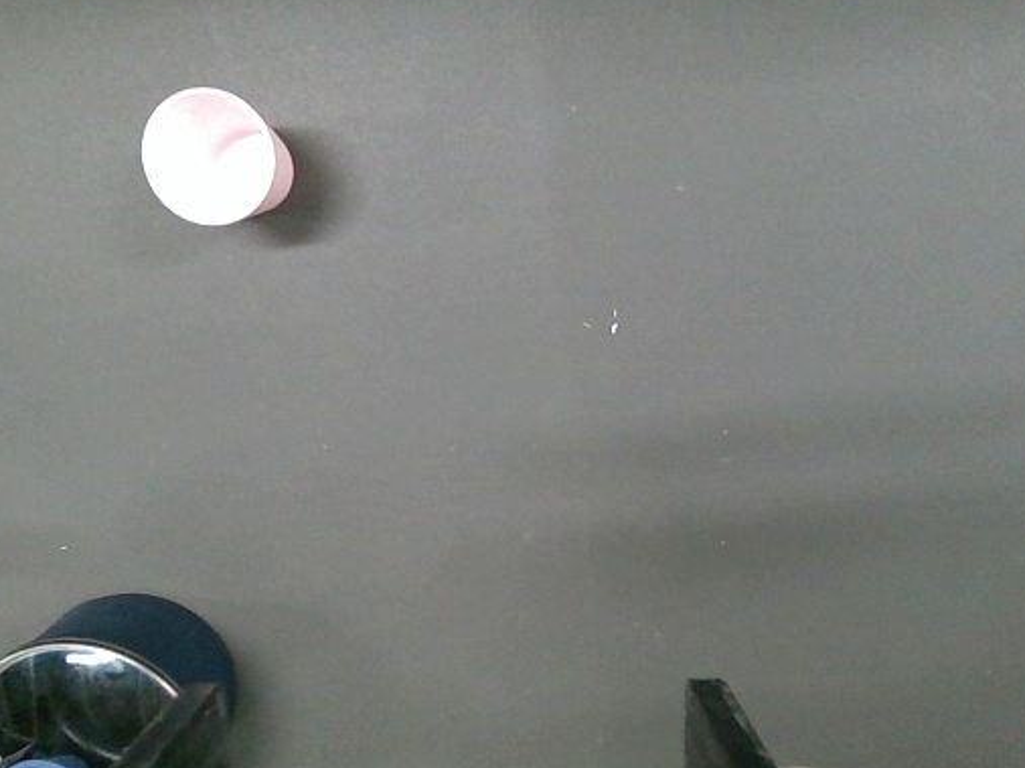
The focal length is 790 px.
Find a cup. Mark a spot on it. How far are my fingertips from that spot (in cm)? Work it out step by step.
Where the fingertips would meet: at (459, 732), depth ≈ 16.4 cm
Cup: at (215, 165), depth ≈ 47.4 cm
Forward = object depth - fingertip depth = 47.4 - 16.4 = 31.0 cm
Right of the fingertips ≈ -16.8 cm
Down from the fingertips ≈ -22.7 cm
Total distance = sqrt(forward^2 + right^2 + down^2) = sqrt(31.0^2 + (-16.8)^2 + (-22.7)^2) = 41.9 cm
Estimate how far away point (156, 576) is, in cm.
60.1
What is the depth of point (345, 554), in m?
0.597
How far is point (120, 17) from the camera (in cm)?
50.9
